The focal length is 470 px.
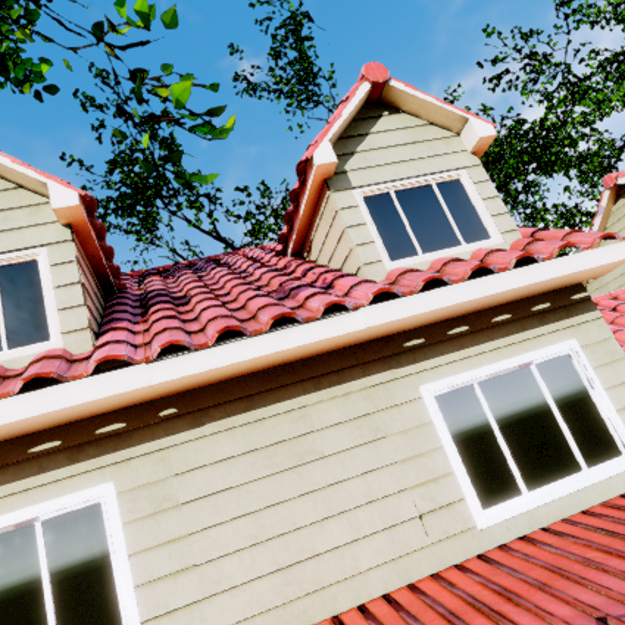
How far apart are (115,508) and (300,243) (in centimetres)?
434

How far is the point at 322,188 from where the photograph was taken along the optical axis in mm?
5763

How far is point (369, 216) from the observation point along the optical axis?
559cm

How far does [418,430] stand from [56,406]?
3259 mm

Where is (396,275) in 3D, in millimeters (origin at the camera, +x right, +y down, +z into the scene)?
(875, -388, 5072)

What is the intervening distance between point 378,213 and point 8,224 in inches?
158

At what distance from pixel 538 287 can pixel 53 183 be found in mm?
5195

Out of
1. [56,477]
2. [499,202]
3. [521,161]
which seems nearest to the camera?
[56,477]

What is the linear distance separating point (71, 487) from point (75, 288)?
1.86 meters

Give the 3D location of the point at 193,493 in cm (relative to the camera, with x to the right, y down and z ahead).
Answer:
(-104, 157, 399)

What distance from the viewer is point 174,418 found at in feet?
13.9

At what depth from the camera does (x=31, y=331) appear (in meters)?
4.30

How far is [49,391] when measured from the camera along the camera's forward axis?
11.9 feet

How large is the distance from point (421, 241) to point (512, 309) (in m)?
1.27

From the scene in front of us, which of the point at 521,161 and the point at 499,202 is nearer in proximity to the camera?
the point at 499,202

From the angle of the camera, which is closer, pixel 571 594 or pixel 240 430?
pixel 571 594

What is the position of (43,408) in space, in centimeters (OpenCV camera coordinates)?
(-213, 75, 357)

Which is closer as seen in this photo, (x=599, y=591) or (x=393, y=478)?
(x=599, y=591)

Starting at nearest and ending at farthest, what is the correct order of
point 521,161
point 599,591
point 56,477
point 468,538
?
point 599,591 → point 56,477 → point 468,538 → point 521,161

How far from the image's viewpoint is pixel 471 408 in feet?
16.1

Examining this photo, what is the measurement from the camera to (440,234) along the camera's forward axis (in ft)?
18.8

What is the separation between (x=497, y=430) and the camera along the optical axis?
4.84 metres

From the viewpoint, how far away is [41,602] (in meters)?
3.51
